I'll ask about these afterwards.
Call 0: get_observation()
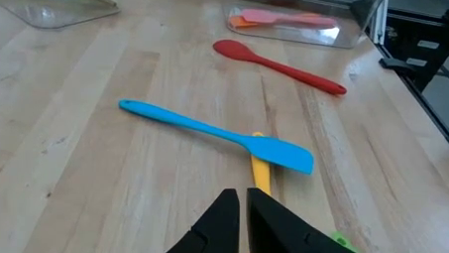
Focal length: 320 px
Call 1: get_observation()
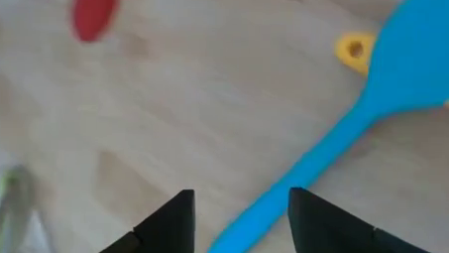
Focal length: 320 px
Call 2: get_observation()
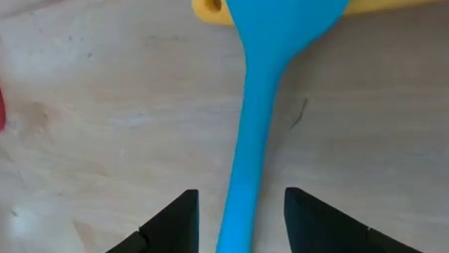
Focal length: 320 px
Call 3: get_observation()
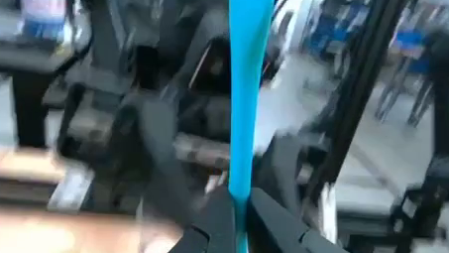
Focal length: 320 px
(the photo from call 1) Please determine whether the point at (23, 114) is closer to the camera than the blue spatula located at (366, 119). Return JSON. {"result": false}
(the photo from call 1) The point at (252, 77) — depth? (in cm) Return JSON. {"result_cm": 17.7}
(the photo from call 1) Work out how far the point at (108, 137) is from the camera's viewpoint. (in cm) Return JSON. {"result_cm": 24.8}
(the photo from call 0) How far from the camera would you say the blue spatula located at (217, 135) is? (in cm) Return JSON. {"result_cm": 31.2}
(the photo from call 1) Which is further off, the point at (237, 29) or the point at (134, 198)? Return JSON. {"result": "point at (134, 198)"}
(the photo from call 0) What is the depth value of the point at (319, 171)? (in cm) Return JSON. {"result_cm": 31.7}
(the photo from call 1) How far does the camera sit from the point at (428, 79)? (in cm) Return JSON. {"result_cm": 11.9}
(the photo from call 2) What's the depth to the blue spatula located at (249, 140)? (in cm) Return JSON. {"result_cm": 10.5}
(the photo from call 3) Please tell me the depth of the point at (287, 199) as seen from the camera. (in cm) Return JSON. {"result_cm": 16.2}
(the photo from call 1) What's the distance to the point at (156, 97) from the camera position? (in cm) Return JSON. {"result_cm": 21.8}
